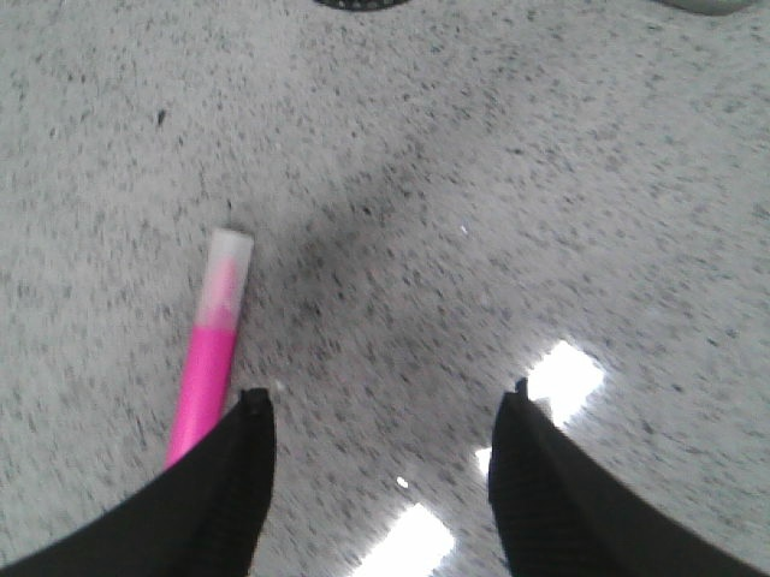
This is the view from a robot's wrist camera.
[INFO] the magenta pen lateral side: left
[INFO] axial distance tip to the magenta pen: 9 centimetres
